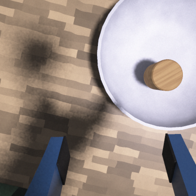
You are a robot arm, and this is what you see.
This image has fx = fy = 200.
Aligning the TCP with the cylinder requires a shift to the right.
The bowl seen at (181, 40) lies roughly 0.17 m from the fingertips.
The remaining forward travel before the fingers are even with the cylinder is 0.09 m.
